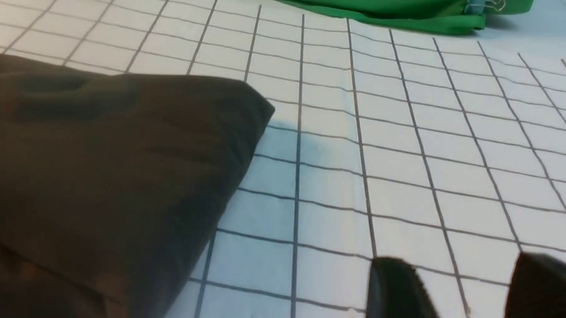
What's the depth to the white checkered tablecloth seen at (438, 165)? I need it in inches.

17

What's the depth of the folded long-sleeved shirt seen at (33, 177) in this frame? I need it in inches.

10

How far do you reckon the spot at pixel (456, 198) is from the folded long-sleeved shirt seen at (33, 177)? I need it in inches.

11

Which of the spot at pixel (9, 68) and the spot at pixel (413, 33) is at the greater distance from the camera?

spot at pixel (413, 33)

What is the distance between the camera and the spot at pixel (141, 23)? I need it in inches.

21

